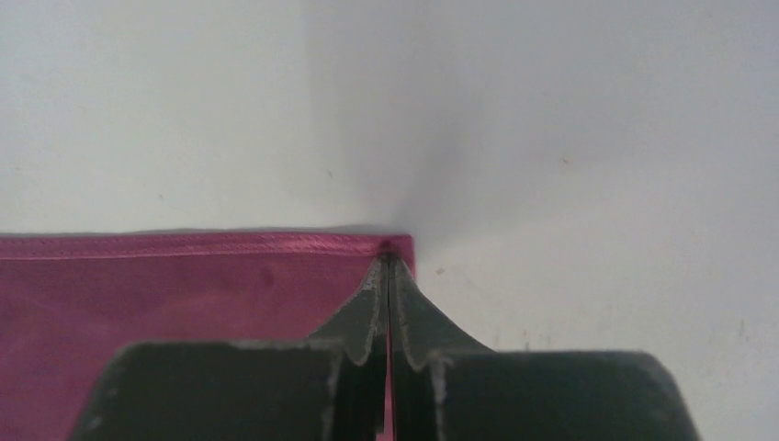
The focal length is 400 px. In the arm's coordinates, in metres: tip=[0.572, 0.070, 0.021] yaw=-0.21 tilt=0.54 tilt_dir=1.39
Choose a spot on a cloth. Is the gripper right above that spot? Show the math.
Cloth: at (98, 293)
Going straight down, the gripper lands at: (388, 261)
Offset right in the image ≈ -0.115 m
Offset up in the image ≈ -0.014 m
Image right, in the arm's axes = (cos(yaw), sin(yaw)) = (cos(-0.21), sin(-0.21)) = (0.978, -0.208)
Image up, in the arm's axes = (-sin(yaw), cos(yaw)) = (0.208, 0.978)
Move = offset right × image right + offset up × image up = -0.115 × (0.978, -0.208) + (-0.014) × (0.208, 0.978) = (-0.115, 0.010) m
New position = tip + move = (0.572, 0.070) + (-0.115, 0.010) = (0.457, 0.080) m
Distance to move = √((-0.115)² + 0.010²) = 0.115 m
Lined up (within 0.02 m)? 0.115 ≥ 0.02, so no
